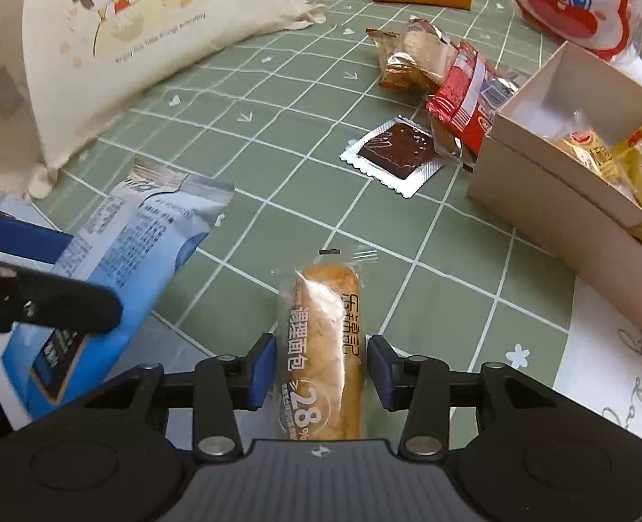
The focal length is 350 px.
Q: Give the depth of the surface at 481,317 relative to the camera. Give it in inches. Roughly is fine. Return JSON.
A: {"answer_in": 7}
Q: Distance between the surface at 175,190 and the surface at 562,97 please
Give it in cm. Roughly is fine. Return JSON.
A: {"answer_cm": 34}
